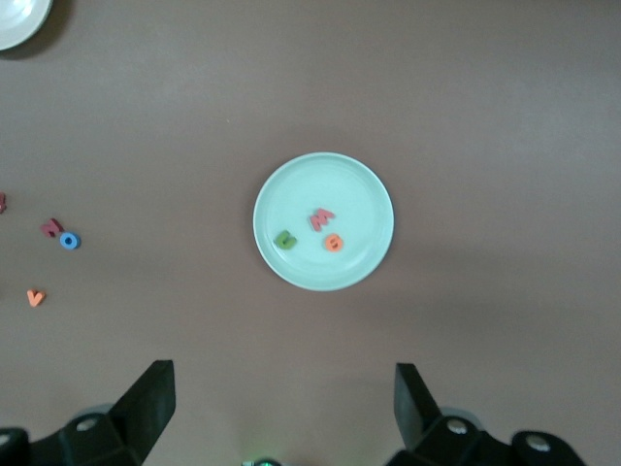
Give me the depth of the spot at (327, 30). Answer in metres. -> In this image, the depth of the spot at (327, 30) is roughly 0.495 m.
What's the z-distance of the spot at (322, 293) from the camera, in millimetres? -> From the lens, the spot at (322, 293) is about 582 mm away.
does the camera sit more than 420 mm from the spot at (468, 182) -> Yes.
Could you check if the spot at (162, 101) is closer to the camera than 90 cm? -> Yes.
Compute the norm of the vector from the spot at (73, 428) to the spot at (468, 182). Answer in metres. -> The spot at (73, 428) and the spot at (468, 182) are 0.542 m apart.
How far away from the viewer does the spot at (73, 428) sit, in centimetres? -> The estimated depth of the spot at (73, 428) from the camera is 10.3 cm.
